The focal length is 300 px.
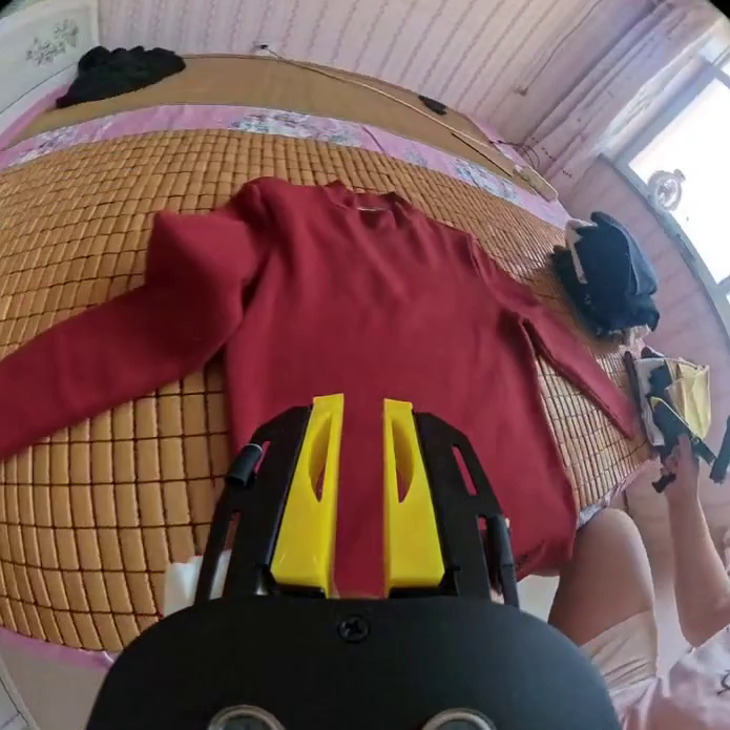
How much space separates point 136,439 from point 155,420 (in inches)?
0.95

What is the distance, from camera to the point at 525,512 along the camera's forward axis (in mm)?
295

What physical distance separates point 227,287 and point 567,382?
54.0 centimetres

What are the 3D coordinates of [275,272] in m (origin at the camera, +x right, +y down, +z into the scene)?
(-0.095, -0.100, 0.304)

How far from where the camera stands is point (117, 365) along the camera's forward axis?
0.207 m

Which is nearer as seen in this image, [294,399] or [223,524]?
[223,524]

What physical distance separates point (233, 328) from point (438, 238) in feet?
1.221

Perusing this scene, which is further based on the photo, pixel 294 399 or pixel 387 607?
pixel 294 399

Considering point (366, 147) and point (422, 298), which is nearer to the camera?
point (422, 298)

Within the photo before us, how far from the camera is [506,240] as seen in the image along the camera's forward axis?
61.2cm

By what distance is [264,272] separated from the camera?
300mm

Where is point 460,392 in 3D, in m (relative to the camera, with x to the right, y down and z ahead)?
(0.114, 0.031, 0.342)

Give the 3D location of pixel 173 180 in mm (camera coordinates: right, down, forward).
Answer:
(-283, -285, 347)

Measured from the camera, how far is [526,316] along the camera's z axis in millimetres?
460

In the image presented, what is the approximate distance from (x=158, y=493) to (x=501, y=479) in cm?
34.7

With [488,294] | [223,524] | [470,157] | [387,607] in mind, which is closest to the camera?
[387,607]

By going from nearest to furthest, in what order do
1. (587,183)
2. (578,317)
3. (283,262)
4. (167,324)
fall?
(167,324)
(283,262)
(578,317)
(587,183)

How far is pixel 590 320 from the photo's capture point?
0.583m

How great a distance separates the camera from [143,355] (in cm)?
21.9

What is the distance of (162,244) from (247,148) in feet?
1.195

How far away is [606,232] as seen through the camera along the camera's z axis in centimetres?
48.0

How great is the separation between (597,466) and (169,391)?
0.626 metres

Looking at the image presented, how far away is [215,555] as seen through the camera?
0.191 ft
